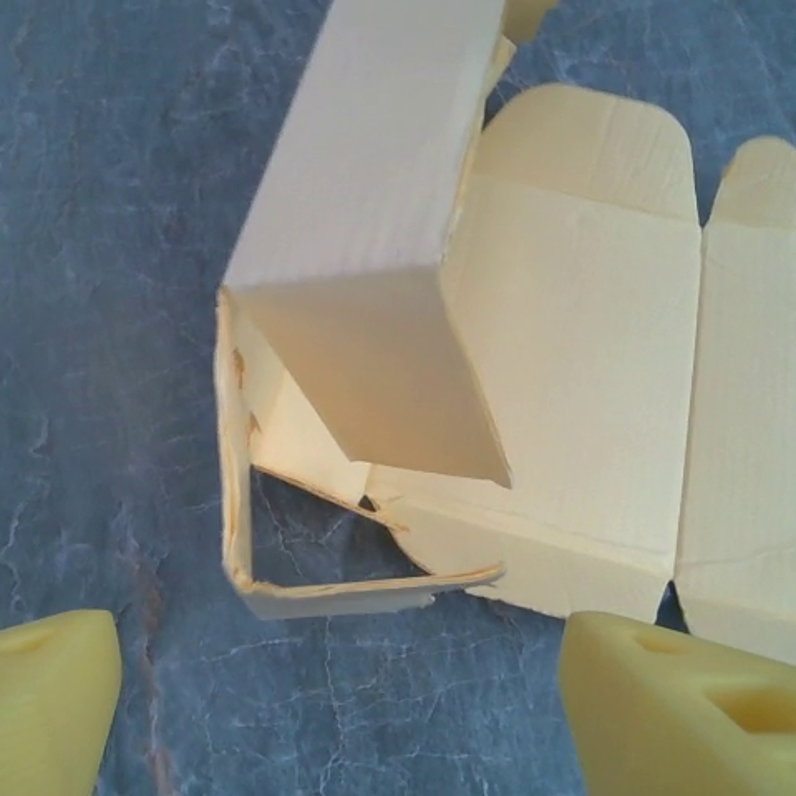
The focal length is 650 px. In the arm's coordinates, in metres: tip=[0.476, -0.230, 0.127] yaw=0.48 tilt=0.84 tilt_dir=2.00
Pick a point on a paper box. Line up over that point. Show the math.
Paper box: pixel (491, 340)
Where the gripper would land: (324, 655)
Gap right in the image ~ 0.060 m
Gap up in the image ~ 0.105 m
Image right, in the arm's axes = (cos(yaw), sin(yaw)) = (cos(0.48), sin(0.48)) = (0.887, 0.462)
Image up, in the arm's axes = (-sin(yaw), cos(yaw)) = (-0.462, 0.887)
Move = gap right * image right + gap up * image up = 0.060 * (0.887, 0.462) + 0.105 * (-0.462, 0.887) = (0.005, 0.121) m
Target = tip + move = (0.476, -0.230) + (0.005, 0.121) = (0.481, -0.109) m
Length of the move = sqrt(0.005**2 + 0.121**2) = 0.121 m
Lined up before moving (within 0.02 m)? 0.121 >= 0.02, so no
